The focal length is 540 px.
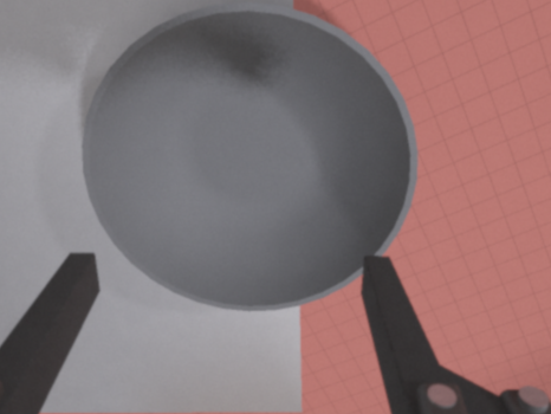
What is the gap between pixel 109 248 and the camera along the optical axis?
28.6 cm

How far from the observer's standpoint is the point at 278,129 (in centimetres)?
24.8

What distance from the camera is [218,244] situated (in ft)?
0.872

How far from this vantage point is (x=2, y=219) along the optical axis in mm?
278

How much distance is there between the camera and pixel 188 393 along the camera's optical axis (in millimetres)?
332

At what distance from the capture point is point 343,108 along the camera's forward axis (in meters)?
0.237

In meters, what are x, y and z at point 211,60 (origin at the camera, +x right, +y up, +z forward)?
(-0.028, 0.063, 0.229)

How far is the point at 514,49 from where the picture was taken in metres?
0.234

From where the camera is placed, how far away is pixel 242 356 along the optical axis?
31.8cm

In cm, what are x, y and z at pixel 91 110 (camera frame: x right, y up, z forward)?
(-7.3, 3.8, 21.0)
